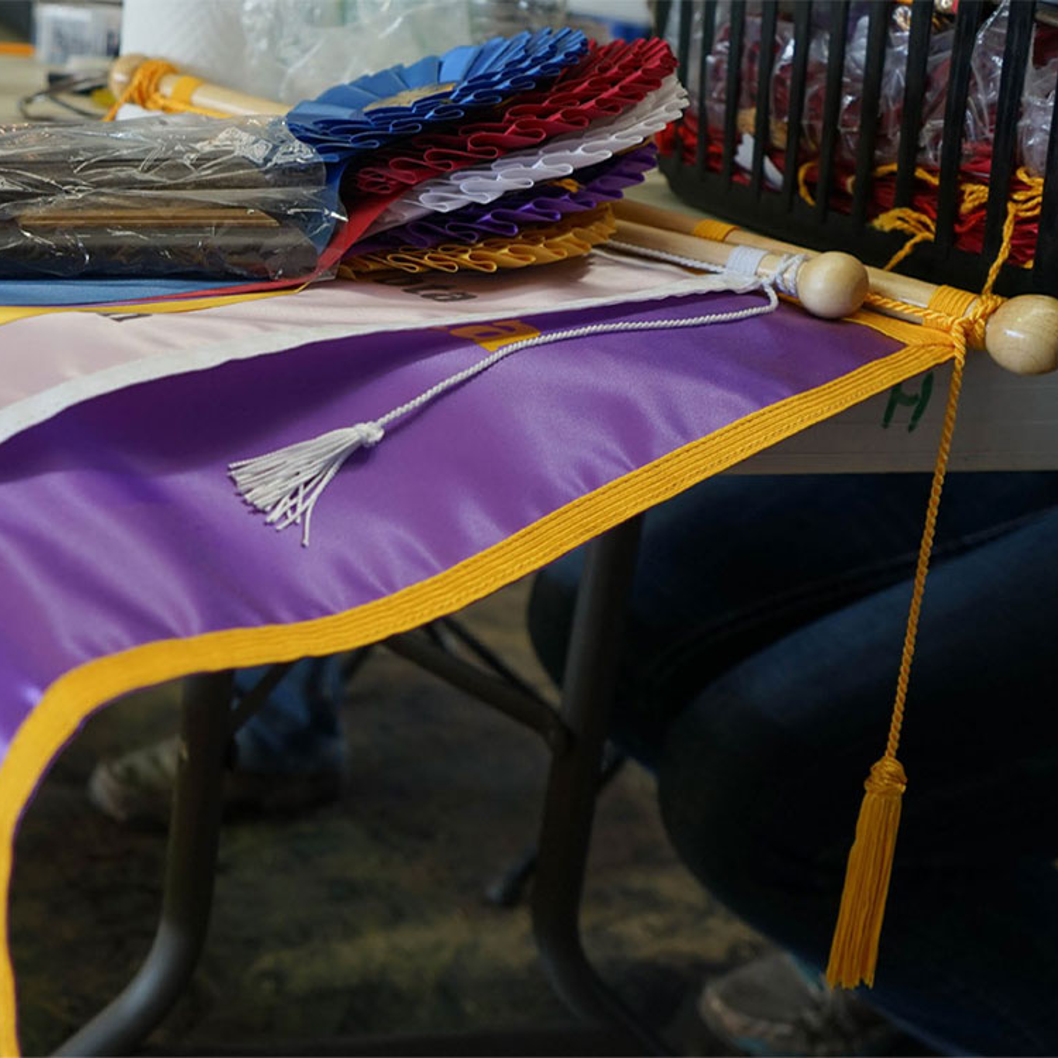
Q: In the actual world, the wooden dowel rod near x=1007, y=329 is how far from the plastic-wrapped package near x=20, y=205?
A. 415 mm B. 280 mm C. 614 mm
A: A.
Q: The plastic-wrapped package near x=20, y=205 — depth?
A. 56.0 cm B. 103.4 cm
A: B.
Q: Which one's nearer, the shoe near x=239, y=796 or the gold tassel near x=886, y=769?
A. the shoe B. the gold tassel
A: B.
